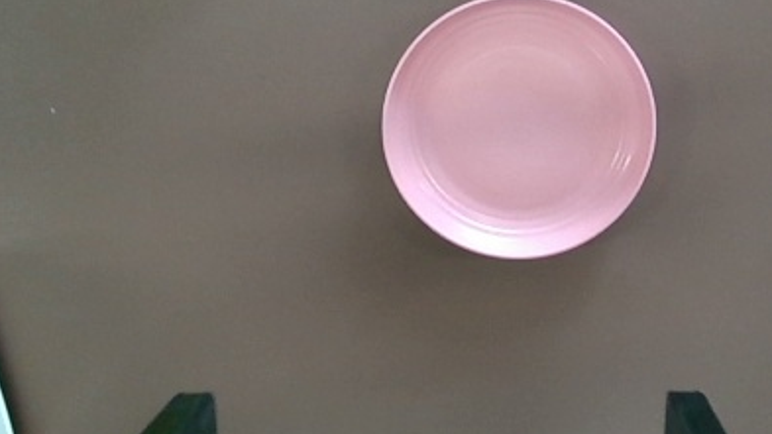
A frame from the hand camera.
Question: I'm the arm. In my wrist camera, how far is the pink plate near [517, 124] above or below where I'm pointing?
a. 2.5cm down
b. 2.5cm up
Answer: b. 2.5cm up

